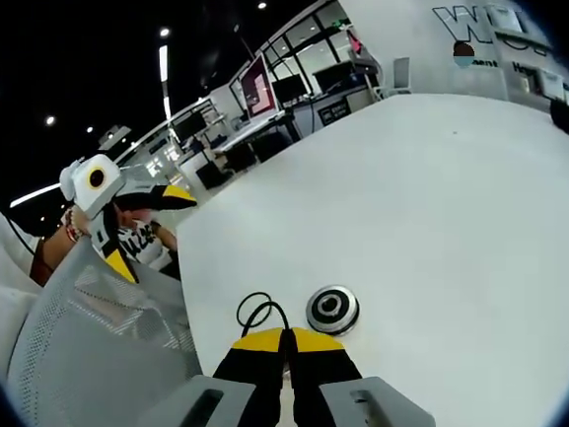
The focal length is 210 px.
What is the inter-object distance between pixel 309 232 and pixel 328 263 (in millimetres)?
66

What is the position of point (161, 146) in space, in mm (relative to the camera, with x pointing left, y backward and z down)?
(3190, -4556, -1781)

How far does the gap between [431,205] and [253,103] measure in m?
0.813

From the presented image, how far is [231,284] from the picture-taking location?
0.248m

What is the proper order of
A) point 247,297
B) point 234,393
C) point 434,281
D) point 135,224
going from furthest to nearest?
point 135,224 → point 247,297 → point 434,281 → point 234,393

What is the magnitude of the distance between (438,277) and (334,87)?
2.486 metres

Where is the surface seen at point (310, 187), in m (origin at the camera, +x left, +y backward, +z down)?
(-0.045, -0.369, -0.046)

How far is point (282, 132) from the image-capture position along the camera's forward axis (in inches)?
91.43

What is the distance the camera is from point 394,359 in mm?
106

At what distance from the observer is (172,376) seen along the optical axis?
168 mm

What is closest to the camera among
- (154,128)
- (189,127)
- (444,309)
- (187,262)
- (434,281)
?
(444,309)

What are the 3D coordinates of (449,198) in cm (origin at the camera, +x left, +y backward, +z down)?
(-20.2, -19.9, -2.2)

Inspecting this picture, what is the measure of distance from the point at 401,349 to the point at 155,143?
19.348 feet

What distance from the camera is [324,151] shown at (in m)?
0.497

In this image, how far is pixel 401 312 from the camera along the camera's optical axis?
0.133 metres

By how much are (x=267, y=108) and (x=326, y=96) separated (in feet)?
4.963

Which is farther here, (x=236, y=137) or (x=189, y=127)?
(x=189, y=127)

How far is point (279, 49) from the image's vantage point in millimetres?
3347

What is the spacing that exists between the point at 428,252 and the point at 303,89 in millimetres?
2936

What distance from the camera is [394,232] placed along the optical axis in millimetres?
204

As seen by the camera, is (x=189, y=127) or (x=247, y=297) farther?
(x=189, y=127)

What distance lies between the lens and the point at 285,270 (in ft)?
0.757
